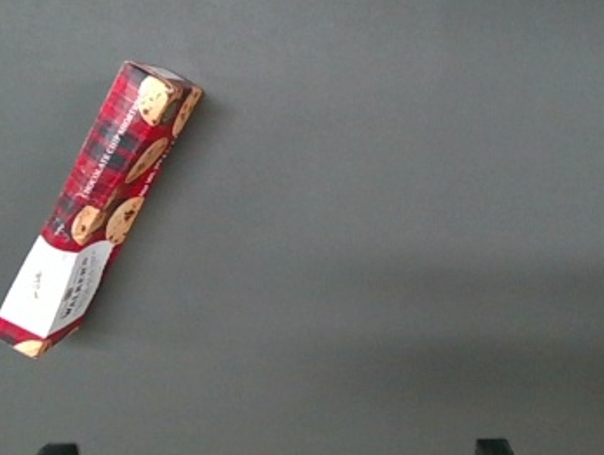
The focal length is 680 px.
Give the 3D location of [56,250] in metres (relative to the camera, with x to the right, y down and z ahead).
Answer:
(-0.170, 0.016, 0.474)

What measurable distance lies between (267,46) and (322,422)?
1.025 feet

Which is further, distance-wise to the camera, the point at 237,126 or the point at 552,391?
the point at 552,391

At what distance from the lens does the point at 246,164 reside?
1.751 feet

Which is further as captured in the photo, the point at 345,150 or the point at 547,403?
the point at 547,403

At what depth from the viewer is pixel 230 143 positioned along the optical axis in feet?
1.740

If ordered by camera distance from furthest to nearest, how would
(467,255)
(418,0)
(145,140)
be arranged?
(467,255) > (418,0) > (145,140)

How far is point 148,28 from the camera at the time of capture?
1.687 ft

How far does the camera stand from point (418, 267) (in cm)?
54.6

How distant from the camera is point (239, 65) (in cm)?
51.9

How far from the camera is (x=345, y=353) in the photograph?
1.839ft

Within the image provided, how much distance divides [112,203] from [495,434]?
0.388m

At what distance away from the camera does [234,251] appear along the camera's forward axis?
54.7cm

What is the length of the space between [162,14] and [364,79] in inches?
6.32

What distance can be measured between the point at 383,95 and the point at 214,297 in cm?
21.1

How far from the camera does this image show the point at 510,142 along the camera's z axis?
526 millimetres

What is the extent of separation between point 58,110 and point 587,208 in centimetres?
42.4

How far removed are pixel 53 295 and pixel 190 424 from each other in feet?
0.578

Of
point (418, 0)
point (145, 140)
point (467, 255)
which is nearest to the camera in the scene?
point (145, 140)

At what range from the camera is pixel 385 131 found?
1.726 ft

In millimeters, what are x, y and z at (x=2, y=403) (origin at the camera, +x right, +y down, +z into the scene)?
(-252, 148, 574)

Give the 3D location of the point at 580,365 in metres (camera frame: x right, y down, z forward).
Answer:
(0.235, 0.116, 0.560)
